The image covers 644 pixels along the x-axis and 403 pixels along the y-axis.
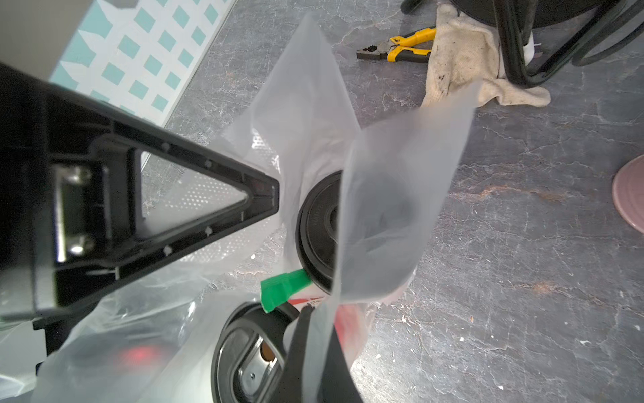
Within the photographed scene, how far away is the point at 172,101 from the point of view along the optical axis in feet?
1.865

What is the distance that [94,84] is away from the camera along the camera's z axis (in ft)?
1.431

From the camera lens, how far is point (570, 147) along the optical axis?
10.87 inches

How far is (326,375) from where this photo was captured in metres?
0.061

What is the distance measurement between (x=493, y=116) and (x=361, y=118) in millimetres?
181

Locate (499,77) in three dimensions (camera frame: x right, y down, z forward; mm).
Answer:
(248, -148, 304)

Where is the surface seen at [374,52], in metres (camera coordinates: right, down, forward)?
(0.094, -0.215, 0.365)

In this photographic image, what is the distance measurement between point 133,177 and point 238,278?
0.323 metres

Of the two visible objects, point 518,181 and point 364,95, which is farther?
point 364,95

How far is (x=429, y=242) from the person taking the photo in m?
0.300

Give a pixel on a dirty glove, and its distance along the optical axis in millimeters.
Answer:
(463, 60), 315 millimeters

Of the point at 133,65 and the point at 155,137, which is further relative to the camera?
the point at 133,65

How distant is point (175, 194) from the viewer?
96mm

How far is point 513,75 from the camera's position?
27.7 centimetres

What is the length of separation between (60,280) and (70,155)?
0.036 metres

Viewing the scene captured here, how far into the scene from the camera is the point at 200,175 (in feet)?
0.322

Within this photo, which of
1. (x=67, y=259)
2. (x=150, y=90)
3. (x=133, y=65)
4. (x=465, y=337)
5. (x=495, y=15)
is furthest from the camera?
(x=150, y=90)
